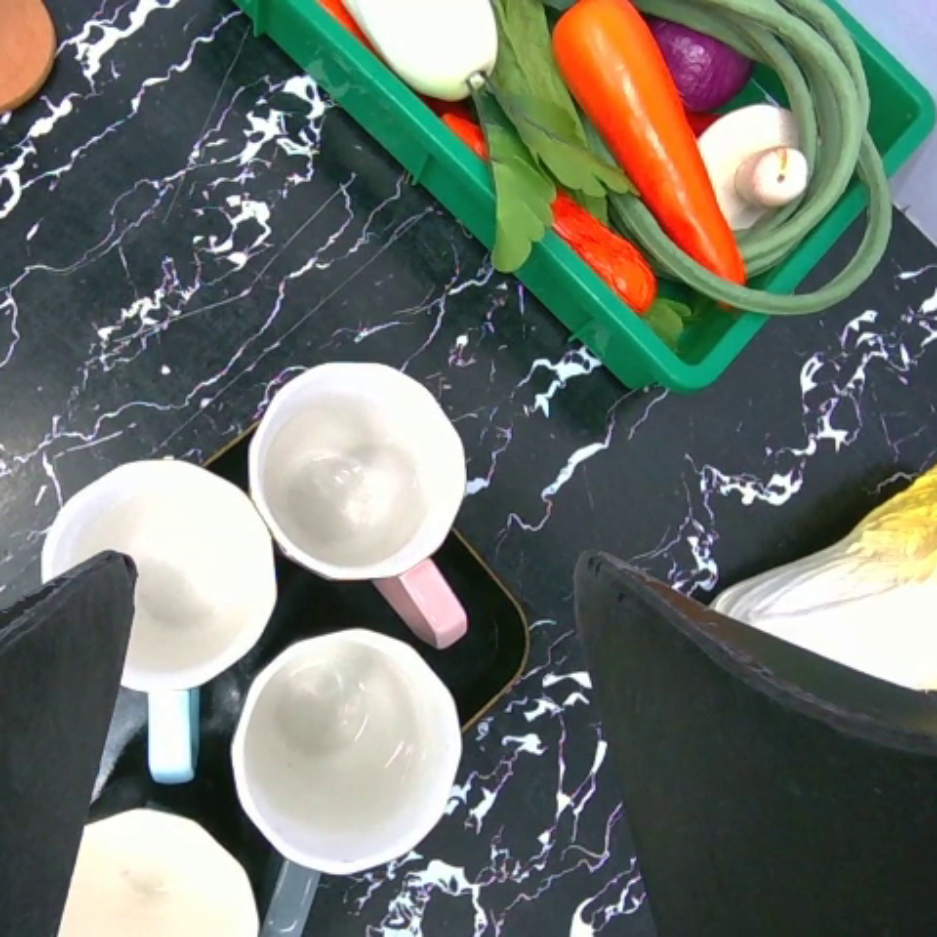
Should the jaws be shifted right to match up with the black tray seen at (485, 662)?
yep

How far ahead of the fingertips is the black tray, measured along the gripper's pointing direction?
approx. 10.0 centimeters

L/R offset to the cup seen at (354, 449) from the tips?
left 0.2 centimeters

